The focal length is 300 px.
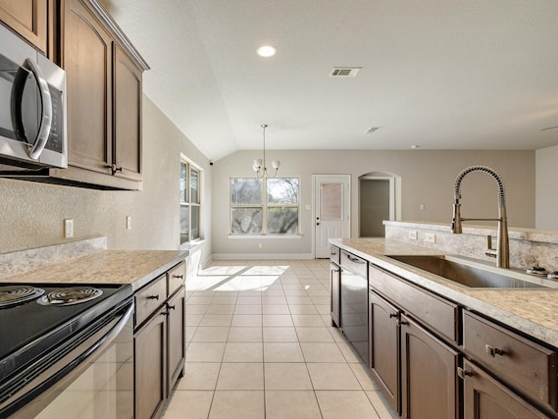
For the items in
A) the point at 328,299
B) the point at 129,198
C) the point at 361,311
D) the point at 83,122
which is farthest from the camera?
the point at 328,299

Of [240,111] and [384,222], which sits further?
[240,111]

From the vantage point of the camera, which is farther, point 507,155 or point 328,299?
point 507,155

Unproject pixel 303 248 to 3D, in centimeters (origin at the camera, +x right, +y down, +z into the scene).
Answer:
(58, 94, 711)

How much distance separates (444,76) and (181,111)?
120 inches

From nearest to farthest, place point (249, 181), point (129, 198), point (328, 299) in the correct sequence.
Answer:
point (129, 198) < point (328, 299) < point (249, 181)

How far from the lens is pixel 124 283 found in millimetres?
1211

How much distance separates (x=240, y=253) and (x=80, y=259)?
531cm

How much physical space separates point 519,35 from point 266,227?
5456 mm

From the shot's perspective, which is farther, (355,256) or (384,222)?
(384,222)

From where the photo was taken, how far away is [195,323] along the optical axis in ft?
9.95

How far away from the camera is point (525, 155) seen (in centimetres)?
748

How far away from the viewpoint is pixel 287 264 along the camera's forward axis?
639 centimetres

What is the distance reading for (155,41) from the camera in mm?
2219

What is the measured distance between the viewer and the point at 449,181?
24.1 feet

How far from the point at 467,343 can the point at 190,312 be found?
2924 mm

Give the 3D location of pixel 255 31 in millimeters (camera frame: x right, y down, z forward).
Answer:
(-199, -1475, 2452)

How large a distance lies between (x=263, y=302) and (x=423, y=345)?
260 cm

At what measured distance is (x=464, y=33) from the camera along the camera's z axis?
2551 mm

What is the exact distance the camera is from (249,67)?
120 inches

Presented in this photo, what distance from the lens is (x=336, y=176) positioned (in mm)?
7166

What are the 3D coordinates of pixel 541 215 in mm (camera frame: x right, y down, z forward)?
(6305, 144, 7362)

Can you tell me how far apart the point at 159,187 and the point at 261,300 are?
6.18 feet
